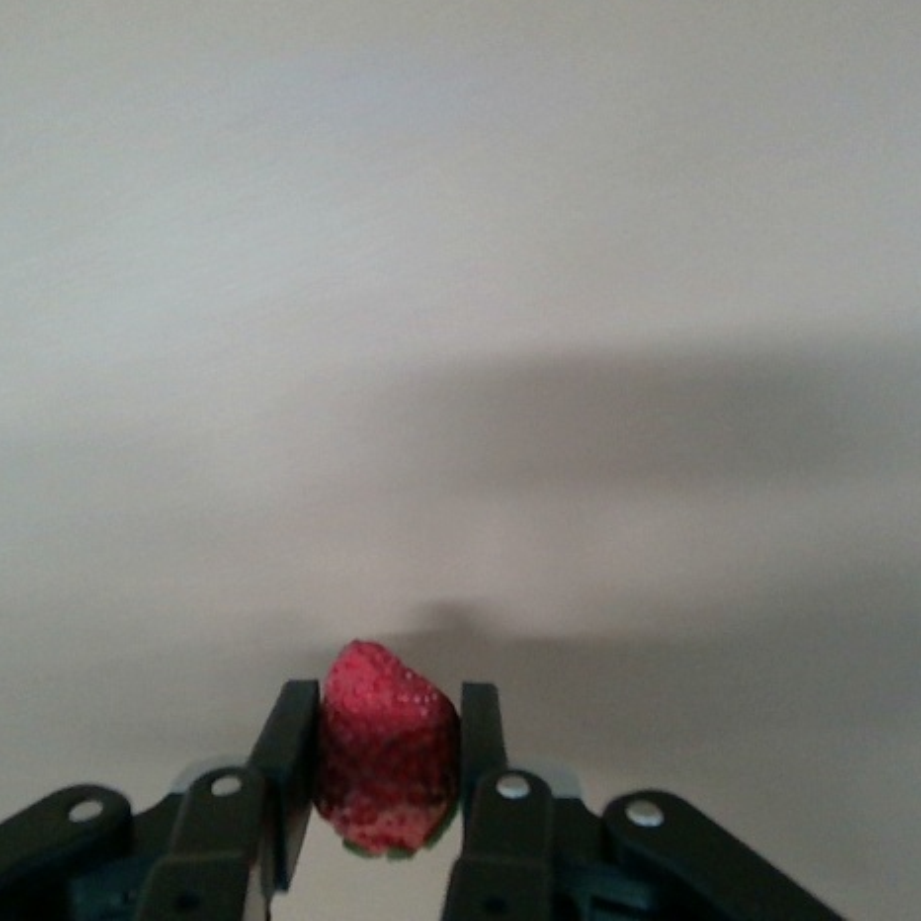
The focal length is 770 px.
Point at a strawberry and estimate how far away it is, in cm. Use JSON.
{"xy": [388, 771], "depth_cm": 13.0}
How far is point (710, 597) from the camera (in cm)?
17.6
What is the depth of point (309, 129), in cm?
16.7
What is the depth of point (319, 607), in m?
0.186
